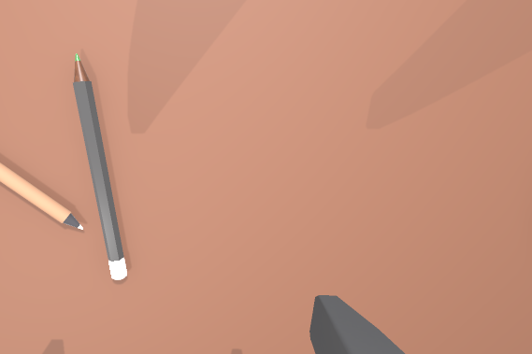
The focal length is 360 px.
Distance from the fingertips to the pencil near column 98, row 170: 10.0cm.
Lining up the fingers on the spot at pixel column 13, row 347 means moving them 10.2cm to the left and 8.8cm down.
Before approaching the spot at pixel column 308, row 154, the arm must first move 7.1cm to the right and 2.4cm up.
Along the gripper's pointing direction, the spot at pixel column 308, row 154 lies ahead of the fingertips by 11.0cm.
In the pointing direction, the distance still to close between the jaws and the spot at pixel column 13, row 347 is 8.4cm.
